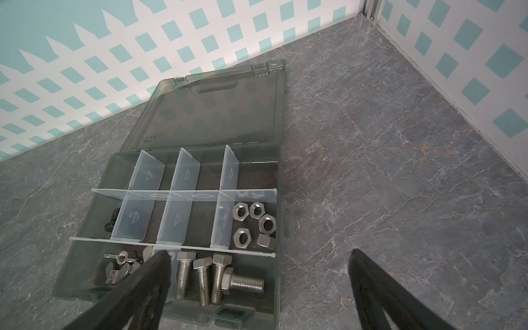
Is the lid located at 222,107 down or up from the silver nut located at 242,230 as it appears in the image?
(1) up
(2) down
1

The silver nut located at 242,230 is fixed. To meet it, should the lid located at 222,107 go farther from the camera or closer to the camera? Choose one of those two.
(1) closer
(2) farther
1

State whether the gripper appears to the left or right of the lid located at 222,107 in the photo.
(1) left
(2) right
2

To back the gripper away from the silver nut located at 242,230 along the image's horizontal axis, should it move left or right?
(1) right
(2) left
1

